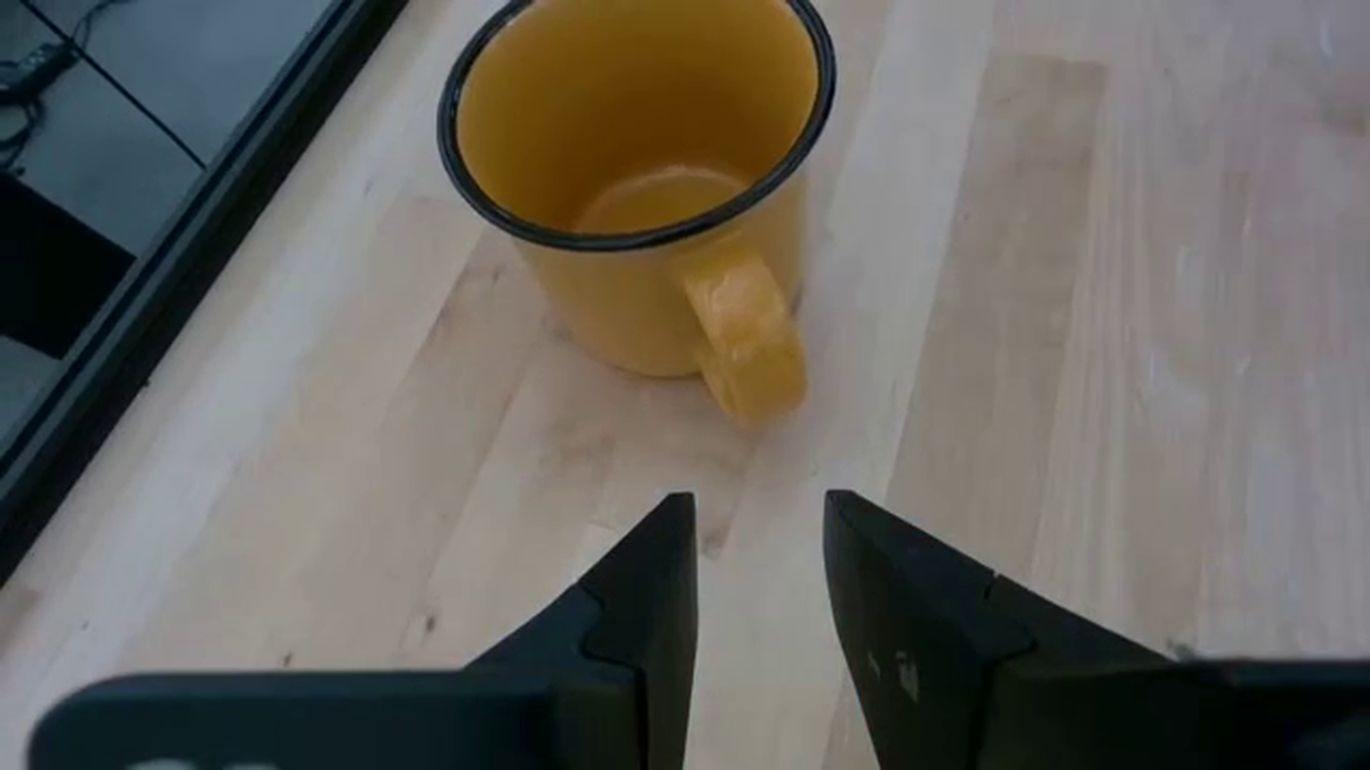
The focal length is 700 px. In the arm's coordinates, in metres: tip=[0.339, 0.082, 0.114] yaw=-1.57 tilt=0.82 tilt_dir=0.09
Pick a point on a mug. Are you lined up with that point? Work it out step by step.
Mug: pixel (641, 174)
Spot straight below the gripper: (762, 627)
Error right in the picture ≈ -0.040 m
Error up in the picture ≈ 0.176 m
Picture right, in the arm's axes = (cos(yaw), sin(yaw)) = (cos(-1.57), sin(-1.57)) = (0.001, -1.000)
Picture up, in the arm's axes = (-sin(yaw), cos(yaw)) = (1.000, 0.001)
Move = error right × picture right + error up × picture up = -0.040 × (0.001, -1.000) + 0.176 × (1.000, 0.001) = (0.176, 0.040) m
Target = tip + move = (0.339, 0.082) + (0.176, 0.040) = (0.515, 0.122) m
Distance to move = √(0.176² + 0.040²) = 0.180 m
Lined up (within 0.02 m)? 0.180 ≥ 0.02, so no
